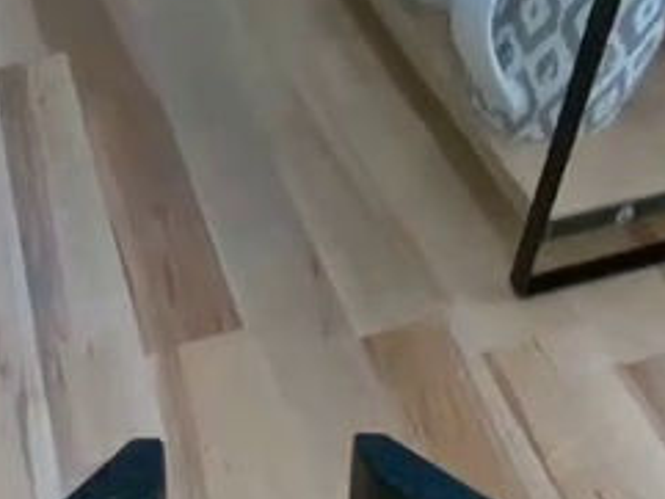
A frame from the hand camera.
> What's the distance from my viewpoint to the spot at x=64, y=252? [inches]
16.1 inches.
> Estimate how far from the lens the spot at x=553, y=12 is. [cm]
34.5 centimeters.
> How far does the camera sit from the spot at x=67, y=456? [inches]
13.2 inches.
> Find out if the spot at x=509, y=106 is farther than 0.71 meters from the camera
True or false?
False.
